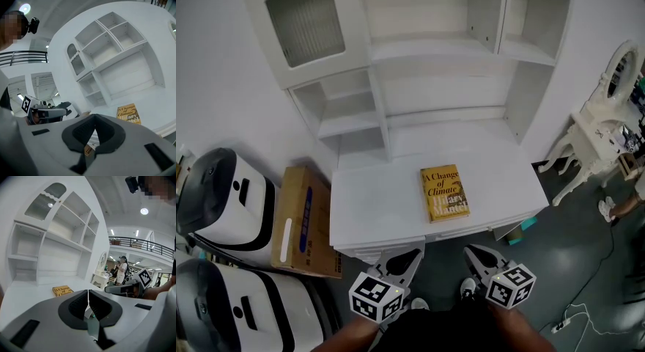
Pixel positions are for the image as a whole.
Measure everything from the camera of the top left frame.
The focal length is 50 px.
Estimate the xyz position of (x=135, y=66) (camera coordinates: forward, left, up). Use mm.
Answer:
(490, -619, 291)

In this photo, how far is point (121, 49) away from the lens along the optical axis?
0.37 meters

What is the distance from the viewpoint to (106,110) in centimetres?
55.5

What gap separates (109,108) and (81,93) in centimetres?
67.6

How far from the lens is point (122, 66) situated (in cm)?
59.0

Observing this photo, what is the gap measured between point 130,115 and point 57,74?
1967 millimetres

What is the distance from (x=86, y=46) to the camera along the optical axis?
0.57m

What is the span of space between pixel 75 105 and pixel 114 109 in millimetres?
1083

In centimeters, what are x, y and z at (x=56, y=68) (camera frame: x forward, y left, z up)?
(157.1, 106.8, 63.6)

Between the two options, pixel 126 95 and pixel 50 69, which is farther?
pixel 50 69

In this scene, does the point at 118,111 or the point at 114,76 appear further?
the point at 114,76

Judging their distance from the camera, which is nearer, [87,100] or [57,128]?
[57,128]

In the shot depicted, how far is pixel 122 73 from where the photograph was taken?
61.3 centimetres

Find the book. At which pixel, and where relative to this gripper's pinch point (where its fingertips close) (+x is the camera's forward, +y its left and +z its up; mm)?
(129, 113), offset (180, -286, -137)

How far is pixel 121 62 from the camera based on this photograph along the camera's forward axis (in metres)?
0.58

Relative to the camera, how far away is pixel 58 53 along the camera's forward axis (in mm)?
1355

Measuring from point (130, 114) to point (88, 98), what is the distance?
1.942 feet

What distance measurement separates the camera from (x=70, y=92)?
1.34 metres
